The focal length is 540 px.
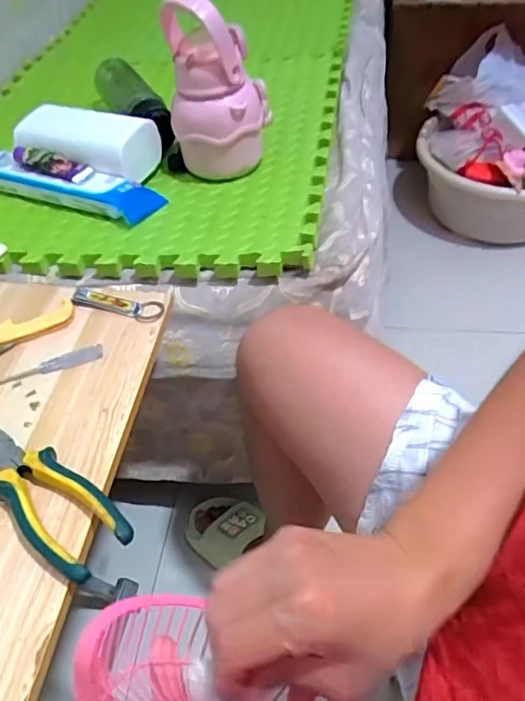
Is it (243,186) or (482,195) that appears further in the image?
(482,195)

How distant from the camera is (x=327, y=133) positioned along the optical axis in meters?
0.801

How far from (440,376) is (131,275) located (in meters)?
0.758

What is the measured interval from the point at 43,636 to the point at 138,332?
275mm

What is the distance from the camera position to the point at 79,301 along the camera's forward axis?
0.543 m

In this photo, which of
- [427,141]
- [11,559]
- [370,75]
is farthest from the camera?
[427,141]

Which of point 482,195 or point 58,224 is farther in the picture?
point 482,195

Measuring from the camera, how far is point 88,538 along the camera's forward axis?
14.70 inches

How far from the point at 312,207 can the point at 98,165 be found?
0.965 feet

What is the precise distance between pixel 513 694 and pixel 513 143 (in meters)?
1.239

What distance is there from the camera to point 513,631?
0.862 ft

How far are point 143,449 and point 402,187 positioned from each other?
3.228 ft

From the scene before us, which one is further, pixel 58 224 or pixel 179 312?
pixel 58 224

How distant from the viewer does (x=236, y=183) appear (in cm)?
73.8

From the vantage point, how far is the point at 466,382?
1.160 meters

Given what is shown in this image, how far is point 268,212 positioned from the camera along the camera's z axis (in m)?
0.671

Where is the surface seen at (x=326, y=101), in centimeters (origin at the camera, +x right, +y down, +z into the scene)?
(9.9, -38.3, 86.2)

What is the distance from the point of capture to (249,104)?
0.698m

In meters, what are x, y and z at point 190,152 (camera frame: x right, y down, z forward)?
(-0.098, -0.267, 0.750)

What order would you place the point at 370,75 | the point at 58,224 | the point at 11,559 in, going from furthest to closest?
the point at 370,75
the point at 58,224
the point at 11,559

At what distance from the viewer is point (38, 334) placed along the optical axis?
0.513 meters

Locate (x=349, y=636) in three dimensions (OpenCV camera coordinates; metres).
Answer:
(0.036, 0.120, 0.217)

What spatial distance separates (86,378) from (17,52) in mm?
988
